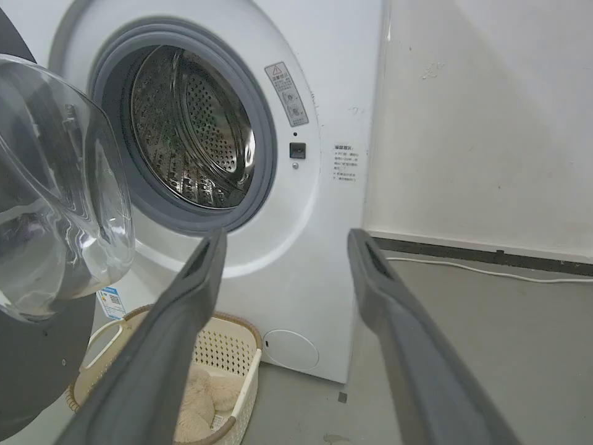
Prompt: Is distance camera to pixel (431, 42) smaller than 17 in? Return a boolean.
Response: False

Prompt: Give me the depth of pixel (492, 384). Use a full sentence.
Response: The distance from the camera to pixel (492, 384) is 24.6 in.

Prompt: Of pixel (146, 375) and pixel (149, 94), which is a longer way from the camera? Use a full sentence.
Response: Of pixel (146, 375) and pixel (149, 94), the camera is farther from pixel (149, 94).

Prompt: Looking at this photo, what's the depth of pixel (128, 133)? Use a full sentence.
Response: The camera is separated from pixel (128, 133) by 21.9 in.

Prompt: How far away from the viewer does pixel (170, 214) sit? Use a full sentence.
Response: From the lens, pixel (170, 214) is about 22.0 in away.

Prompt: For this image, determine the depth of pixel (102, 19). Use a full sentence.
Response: Pixel (102, 19) appears at a camera distance of 16.1 in.

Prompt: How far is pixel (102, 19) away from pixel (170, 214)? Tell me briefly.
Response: Straight-line distance, pixel (102, 19) to pixel (170, 214): 12.5 in.

